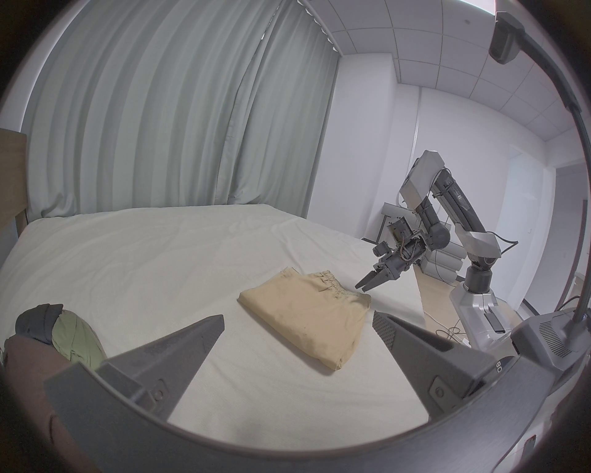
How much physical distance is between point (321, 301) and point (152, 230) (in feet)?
2.36

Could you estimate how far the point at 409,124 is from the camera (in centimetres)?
189.6

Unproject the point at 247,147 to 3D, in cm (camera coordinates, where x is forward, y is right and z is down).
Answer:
(124.9, -41.0, -78.2)

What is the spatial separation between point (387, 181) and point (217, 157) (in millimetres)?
2405

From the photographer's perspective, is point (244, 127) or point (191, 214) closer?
point (191, 214)

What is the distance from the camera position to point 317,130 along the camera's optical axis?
183.6 cm

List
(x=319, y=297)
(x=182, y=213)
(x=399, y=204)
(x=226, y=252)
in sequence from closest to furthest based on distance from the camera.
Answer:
(x=319, y=297) → (x=226, y=252) → (x=182, y=213) → (x=399, y=204)

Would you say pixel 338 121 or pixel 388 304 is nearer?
pixel 388 304

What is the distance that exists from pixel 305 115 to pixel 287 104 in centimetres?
33.2

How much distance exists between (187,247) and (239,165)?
104.3 centimetres

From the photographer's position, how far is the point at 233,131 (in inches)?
41.77

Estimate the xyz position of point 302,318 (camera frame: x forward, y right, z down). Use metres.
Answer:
(0.292, 0.014, 0.159)

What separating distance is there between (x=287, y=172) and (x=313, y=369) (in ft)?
5.97

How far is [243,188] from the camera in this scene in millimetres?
1398

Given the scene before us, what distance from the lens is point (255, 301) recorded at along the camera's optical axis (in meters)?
0.32

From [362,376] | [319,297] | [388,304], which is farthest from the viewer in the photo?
[388,304]

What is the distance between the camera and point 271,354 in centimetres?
24.3

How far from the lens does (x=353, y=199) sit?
6.521ft

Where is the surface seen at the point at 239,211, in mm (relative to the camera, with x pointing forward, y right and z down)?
(1169, -426, -195)

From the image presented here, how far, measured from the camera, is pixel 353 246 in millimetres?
924

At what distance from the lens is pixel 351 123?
69.97 inches

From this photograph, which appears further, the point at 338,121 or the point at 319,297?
the point at 338,121

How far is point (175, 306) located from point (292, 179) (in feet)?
5.93
